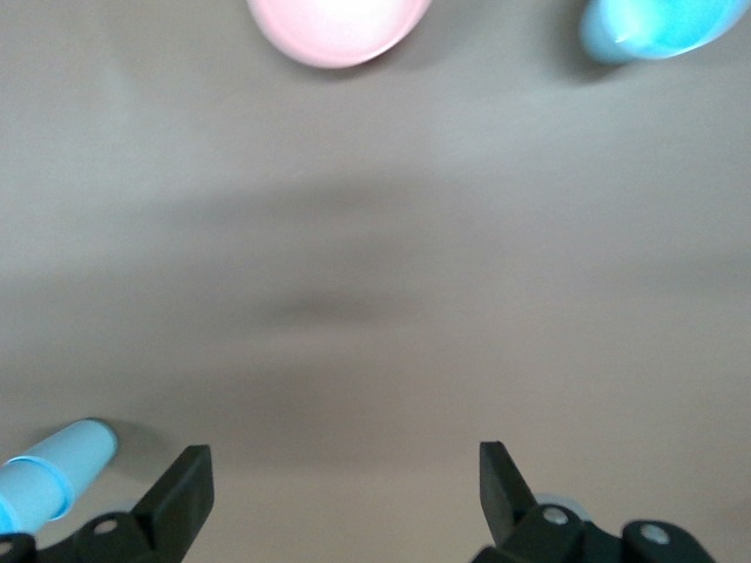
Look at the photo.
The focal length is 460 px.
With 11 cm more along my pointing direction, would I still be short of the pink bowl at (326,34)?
yes

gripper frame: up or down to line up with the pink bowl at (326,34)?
up

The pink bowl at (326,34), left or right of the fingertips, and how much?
left by 1.1 in

